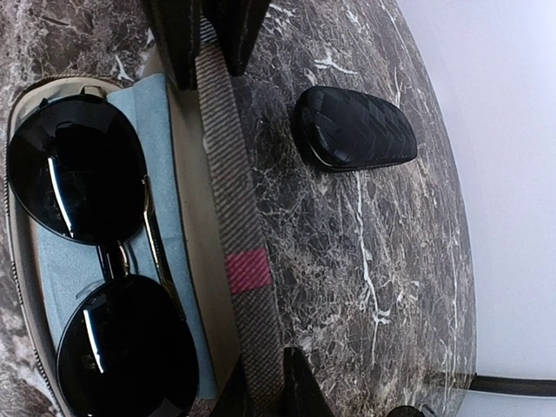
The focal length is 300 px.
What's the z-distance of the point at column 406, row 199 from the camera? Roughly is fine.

30 cm

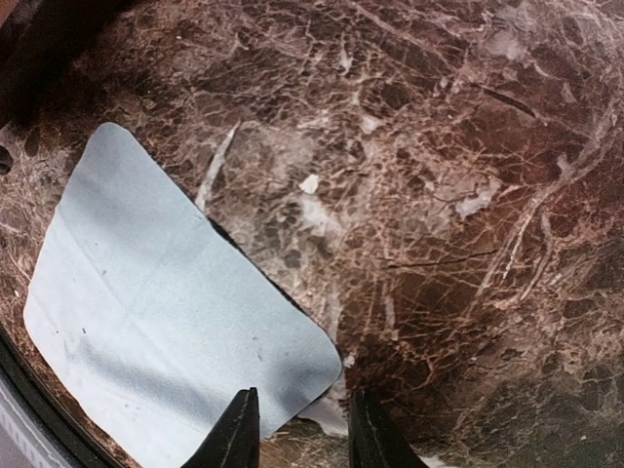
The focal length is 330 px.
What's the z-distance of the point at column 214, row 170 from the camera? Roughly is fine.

10 cm

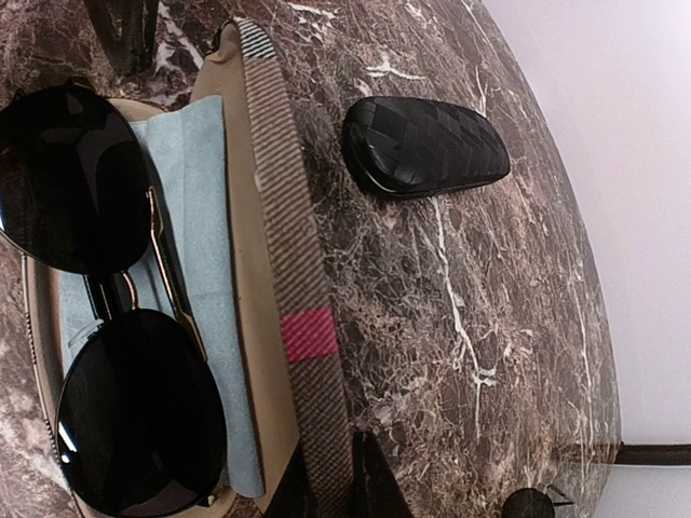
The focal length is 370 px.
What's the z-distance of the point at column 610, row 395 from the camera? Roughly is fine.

44 cm

